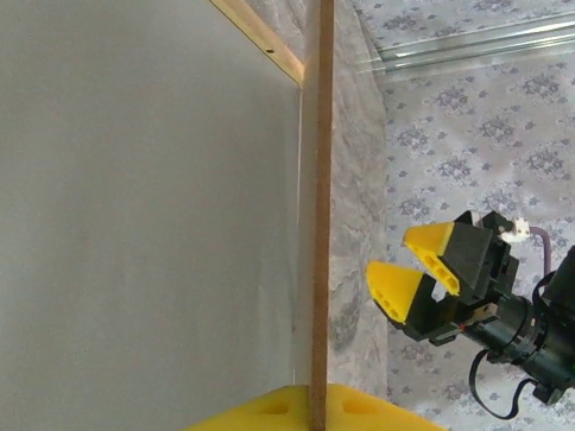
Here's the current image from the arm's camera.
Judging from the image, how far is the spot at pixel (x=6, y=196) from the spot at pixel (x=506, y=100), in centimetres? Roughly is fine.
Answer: 72cm
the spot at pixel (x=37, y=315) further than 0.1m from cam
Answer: yes
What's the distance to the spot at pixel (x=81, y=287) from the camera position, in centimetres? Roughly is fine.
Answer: 20cm
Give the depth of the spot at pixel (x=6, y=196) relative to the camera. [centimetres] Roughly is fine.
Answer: 17cm
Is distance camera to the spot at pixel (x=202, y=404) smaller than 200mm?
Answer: no
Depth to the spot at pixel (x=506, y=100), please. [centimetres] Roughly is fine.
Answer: 71cm
